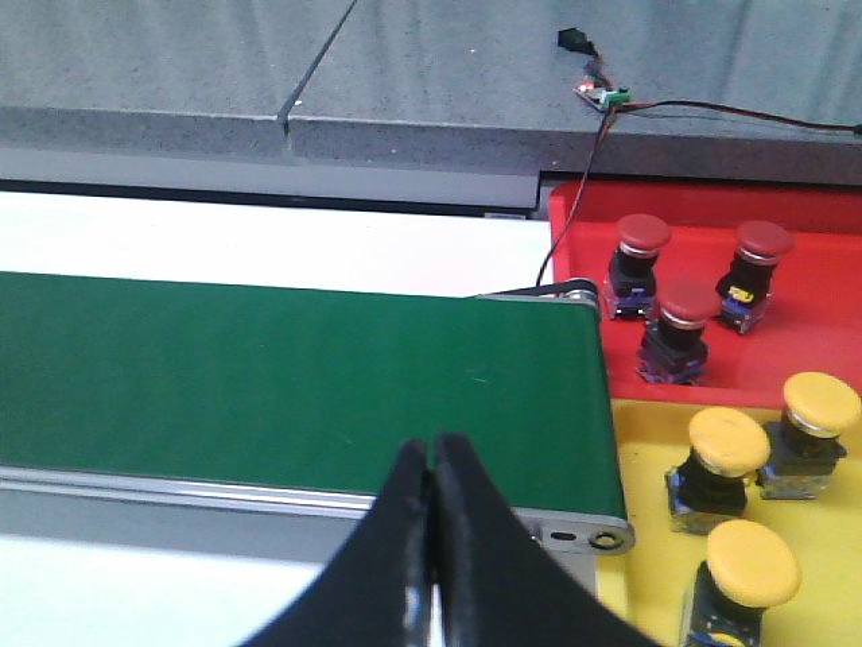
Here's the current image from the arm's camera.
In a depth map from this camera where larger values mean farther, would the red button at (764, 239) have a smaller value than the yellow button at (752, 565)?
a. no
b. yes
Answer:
a
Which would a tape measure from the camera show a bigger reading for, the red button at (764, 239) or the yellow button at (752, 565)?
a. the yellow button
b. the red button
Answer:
b
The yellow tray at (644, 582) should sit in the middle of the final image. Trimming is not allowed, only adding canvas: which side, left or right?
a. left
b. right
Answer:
b
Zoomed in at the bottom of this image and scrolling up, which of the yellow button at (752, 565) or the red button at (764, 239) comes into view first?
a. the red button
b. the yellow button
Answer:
b
